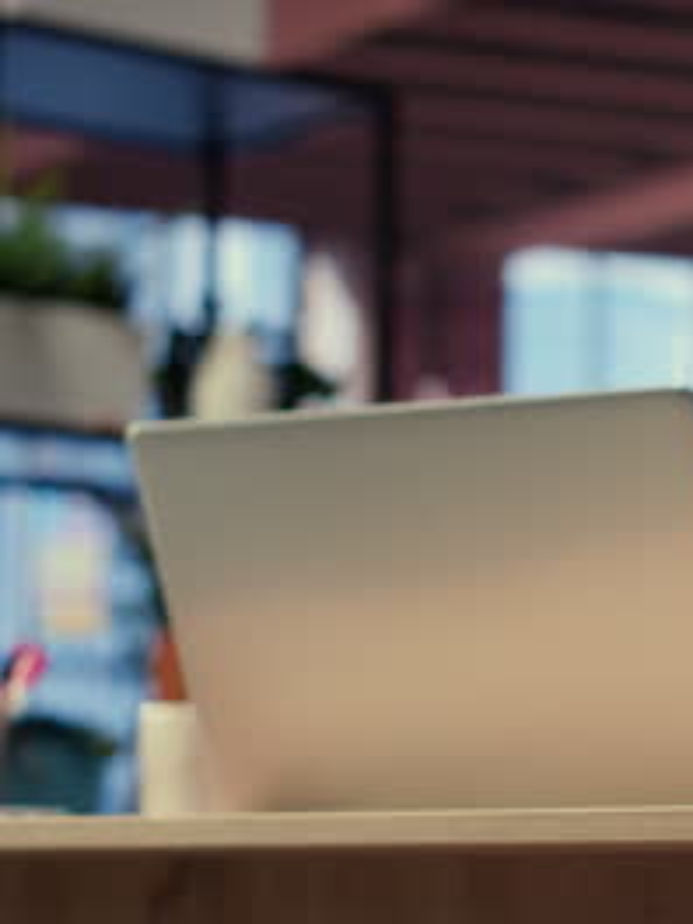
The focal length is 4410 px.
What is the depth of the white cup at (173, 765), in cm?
256.5
